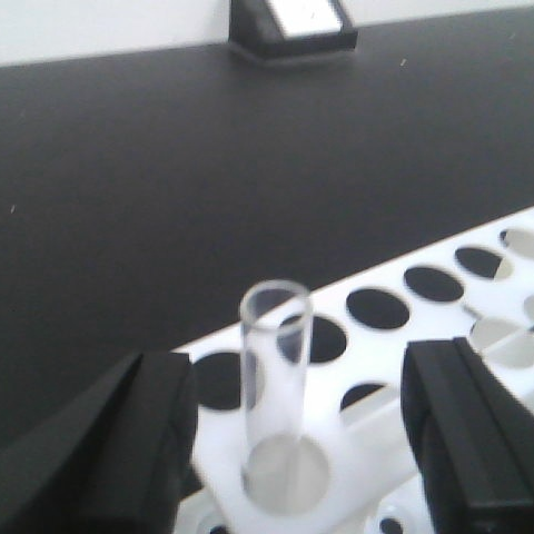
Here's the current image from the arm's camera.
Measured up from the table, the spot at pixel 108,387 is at 6 in.
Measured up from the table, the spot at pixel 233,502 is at 4 in.
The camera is 9 in above the table.
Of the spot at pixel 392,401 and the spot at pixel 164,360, the spot at pixel 392,401 is lower.
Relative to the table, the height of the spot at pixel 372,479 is 4 in.
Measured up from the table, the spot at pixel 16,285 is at 0 in.
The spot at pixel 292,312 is 6 in above the table.
